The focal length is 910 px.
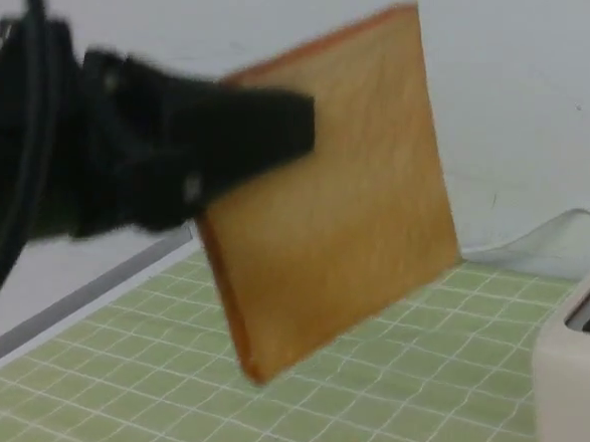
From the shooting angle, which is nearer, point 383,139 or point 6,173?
point 6,173

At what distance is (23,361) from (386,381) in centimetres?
47.9

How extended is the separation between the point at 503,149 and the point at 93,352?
1.722ft

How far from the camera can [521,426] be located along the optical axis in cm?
73.2

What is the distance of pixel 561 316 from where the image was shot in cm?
55.9

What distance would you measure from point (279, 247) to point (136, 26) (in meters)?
0.90

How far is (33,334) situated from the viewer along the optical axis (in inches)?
46.38

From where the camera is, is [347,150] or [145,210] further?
[347,150]

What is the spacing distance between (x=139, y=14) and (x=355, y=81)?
2.838ft

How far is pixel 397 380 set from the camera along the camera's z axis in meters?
0.85

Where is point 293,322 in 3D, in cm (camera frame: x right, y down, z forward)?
(-0.1, 4.3, 38.7)

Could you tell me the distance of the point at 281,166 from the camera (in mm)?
365

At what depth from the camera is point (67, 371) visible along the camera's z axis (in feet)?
3.48

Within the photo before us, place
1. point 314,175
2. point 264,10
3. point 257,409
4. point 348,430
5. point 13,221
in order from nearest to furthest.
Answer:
1. point 13,221
2. point 314,175
3. point 348,430
4. point 257,409
5. point 264,10

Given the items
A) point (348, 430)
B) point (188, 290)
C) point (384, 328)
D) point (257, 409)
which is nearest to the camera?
point (348, 430)

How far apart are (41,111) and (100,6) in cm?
97.1

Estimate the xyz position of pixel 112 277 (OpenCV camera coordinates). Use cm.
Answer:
(-24.6, 7.9, 128.0)

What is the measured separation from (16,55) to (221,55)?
82.5cm

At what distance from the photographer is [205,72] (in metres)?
1.17

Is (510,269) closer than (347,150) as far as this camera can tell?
No

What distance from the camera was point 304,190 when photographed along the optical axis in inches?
14.83

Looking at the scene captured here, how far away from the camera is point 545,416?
21.47 inches

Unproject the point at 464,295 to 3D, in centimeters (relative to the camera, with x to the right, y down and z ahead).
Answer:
(18.4, 8.1, 97.7)
